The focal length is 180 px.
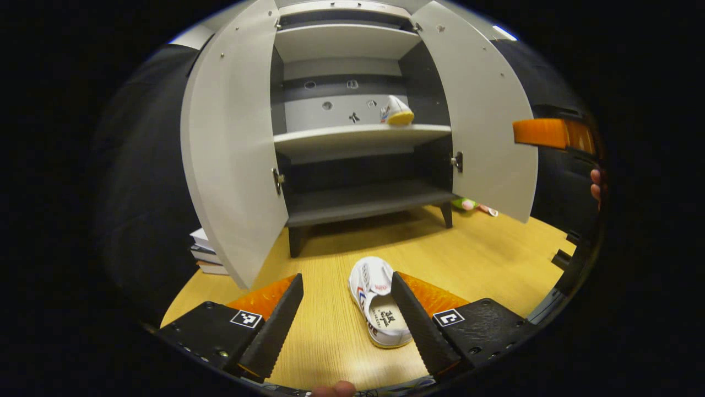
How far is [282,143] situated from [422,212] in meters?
0.535

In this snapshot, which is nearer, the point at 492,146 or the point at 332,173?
the point at 492,146

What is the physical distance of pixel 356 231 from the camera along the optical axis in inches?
21.74

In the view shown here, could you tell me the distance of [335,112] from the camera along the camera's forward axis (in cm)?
58.4

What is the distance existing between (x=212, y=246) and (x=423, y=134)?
53.2 centimetres

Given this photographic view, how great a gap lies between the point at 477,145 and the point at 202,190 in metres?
0.505

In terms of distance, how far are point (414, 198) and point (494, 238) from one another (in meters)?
0.287

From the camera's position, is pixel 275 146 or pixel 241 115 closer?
pixel 241 115

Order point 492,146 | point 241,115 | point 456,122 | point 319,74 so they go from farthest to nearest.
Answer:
point 319,74 → point 456,122 → point 492,146 → point 241,115

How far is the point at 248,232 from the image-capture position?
0.694ft

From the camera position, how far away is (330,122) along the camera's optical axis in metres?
0.598

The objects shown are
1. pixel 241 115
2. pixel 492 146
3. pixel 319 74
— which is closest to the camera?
pixel 241 115

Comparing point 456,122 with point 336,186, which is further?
point 336,186

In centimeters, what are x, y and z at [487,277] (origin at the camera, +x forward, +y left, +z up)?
(25.6, -28.9, -18.3)

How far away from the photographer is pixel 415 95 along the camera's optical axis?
1.727 ft

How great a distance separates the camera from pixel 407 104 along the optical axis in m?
0.606

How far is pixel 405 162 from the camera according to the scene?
0.670 m

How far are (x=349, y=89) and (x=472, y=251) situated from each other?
28.94 inches

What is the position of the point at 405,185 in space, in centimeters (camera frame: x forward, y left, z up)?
(57.5, -18.3, 6.0)

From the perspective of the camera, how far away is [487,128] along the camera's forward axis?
0.890 ft

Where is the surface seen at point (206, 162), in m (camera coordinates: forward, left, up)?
(0.131, 0.147, 0.044)

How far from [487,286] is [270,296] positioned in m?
0.375

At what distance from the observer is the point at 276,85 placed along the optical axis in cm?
41.1
